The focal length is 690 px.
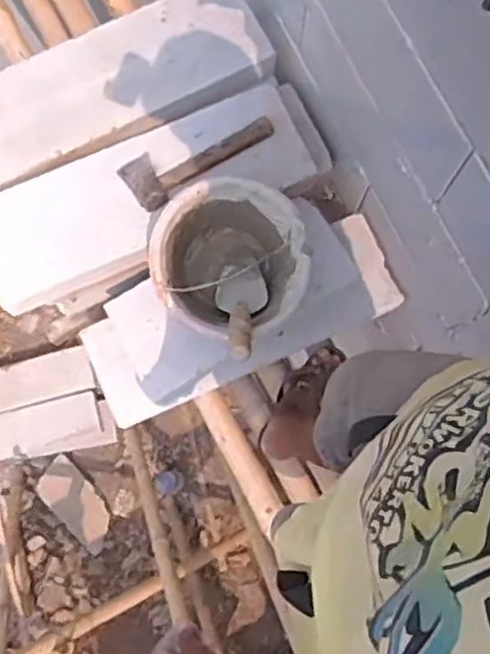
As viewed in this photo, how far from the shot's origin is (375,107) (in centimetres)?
112.2

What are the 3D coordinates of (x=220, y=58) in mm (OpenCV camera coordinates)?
(-49, -541, 1377)

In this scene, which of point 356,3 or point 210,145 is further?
point 210,145

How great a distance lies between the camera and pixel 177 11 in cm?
134.8

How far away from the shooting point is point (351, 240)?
57.77 inches

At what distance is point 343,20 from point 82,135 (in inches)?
20.39

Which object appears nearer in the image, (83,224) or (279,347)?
(83,224)

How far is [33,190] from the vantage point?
1.242m

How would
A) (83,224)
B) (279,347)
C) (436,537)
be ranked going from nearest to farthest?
(436,537), (83,224), (279,347)

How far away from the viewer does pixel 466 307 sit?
1.158 m

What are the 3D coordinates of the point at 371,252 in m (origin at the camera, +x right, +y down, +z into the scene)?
(0.263, -0.157, 1.442)

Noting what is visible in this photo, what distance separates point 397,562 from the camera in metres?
0.328

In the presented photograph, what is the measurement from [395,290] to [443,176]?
1.318ft

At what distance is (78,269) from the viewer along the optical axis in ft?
4.138

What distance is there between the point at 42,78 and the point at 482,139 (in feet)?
2.706

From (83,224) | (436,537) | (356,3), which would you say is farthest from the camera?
(83,224)

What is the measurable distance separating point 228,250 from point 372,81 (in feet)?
1.314

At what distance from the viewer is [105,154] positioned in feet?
4.164

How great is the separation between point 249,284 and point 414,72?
0.455m

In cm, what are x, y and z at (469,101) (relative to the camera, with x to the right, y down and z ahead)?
(27.0, -27.2, 82.9)

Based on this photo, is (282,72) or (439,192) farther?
(282,72)

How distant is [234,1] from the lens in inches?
54.34

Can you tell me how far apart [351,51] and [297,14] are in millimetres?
232
